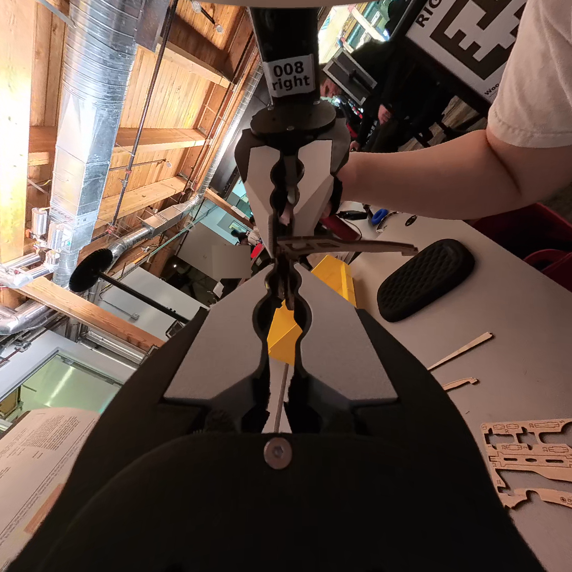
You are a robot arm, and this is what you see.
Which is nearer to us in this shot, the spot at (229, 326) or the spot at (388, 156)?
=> the spot at (229, 326)
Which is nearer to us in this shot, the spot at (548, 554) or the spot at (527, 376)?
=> the spot at (548, 554)
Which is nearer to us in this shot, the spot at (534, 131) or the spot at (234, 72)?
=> the spot at (534, 131)
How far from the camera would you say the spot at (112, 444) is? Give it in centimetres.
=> 5.5cm
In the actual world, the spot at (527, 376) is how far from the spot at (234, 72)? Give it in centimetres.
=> 666.7cm
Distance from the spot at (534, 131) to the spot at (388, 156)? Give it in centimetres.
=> 13.2cm
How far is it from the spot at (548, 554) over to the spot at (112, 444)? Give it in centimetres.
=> 31.5cm
